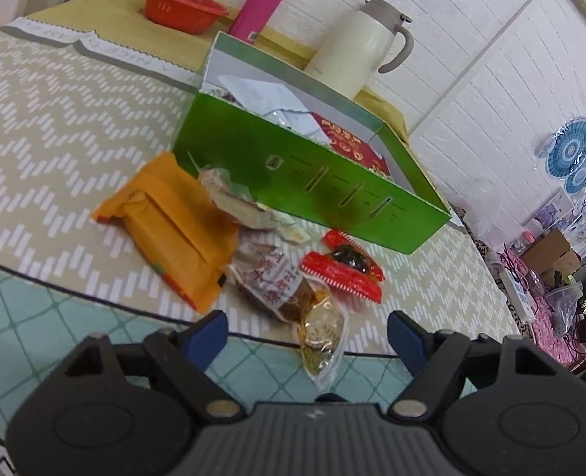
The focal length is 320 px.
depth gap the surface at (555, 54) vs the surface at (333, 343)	425 millimetres
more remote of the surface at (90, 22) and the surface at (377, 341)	the surface at (90, 22)
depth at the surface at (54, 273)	128 millimetres
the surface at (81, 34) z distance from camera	277 millimetres
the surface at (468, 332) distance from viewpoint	315 millimetres
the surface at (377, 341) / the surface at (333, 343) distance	55 millimetres
